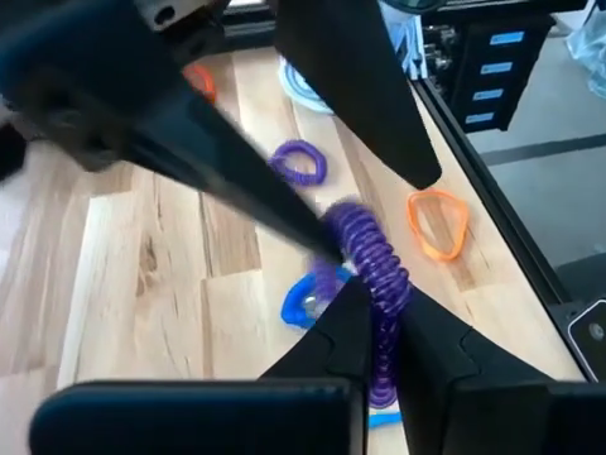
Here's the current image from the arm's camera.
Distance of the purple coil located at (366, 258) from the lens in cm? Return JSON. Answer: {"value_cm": 9.6}
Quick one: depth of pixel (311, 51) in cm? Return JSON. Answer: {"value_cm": 12.0}
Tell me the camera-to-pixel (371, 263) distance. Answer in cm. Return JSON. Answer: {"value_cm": 9.5}
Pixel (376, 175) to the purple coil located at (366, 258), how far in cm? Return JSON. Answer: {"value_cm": 26.7}
